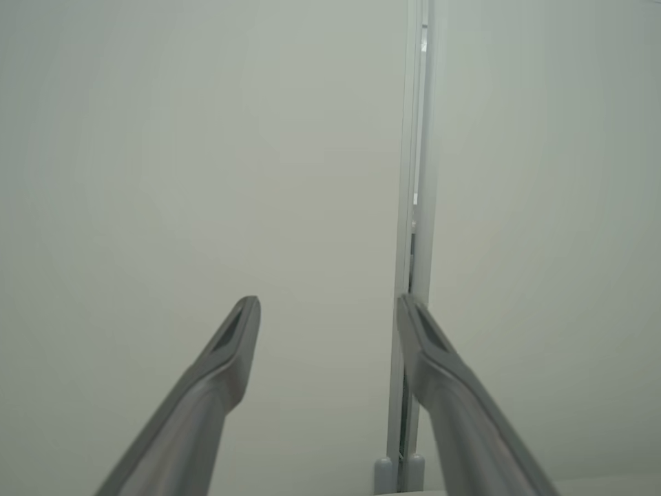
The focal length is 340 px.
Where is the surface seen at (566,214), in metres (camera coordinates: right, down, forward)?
(0.452, -0.064, 0.650)

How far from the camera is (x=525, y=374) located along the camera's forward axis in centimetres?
69.8

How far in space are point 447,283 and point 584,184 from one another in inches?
12.67

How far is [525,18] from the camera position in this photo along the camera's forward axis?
0.591m

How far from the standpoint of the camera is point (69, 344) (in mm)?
595

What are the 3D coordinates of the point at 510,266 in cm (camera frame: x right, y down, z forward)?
(34.7, 3.6, 65.8)

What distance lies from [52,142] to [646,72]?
1.086 meters

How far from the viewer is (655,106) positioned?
63.4 centimetres

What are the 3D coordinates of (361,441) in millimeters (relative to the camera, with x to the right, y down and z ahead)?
(58, 367, 637)

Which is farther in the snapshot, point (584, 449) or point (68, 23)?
point (584, 449)

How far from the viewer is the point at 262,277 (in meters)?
0.627

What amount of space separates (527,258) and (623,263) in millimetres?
211

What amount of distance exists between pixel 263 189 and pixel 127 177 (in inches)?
9.12

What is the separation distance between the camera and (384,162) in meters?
0.607

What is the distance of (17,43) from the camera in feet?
1.683

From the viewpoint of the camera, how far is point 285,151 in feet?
1.949

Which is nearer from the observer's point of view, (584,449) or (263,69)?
(263,69)

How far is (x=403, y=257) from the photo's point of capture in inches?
24.78

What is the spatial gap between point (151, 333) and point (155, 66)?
1.545 ft

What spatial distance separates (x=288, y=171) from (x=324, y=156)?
0.231 feet
